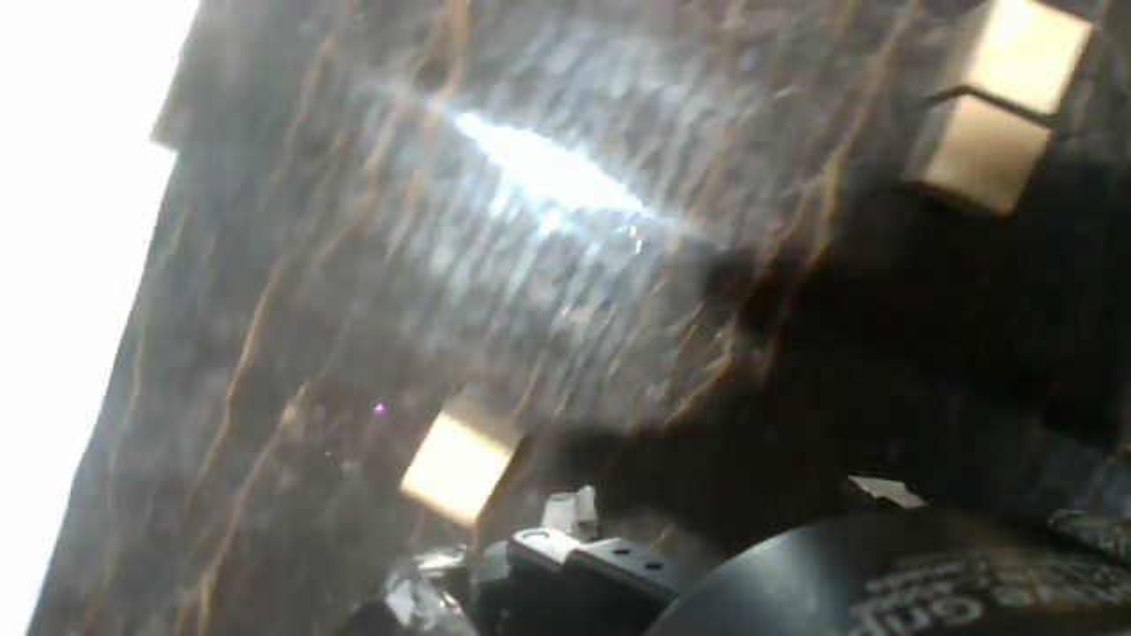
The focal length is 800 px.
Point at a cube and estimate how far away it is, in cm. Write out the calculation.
Location: (1018, 41)
Edges: (957, 35), (1070, 82)
Span in the image = √((1070 - 957)² + (82 - 35)²) = 122 px
Physical span ≈ 3.9 cm
Distance = focal length · physical span / span in the image = 800 · 3.9 / 122 = 25.6 cm
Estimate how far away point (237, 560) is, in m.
0.322
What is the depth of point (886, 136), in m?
0.288
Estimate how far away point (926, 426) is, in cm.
30.0
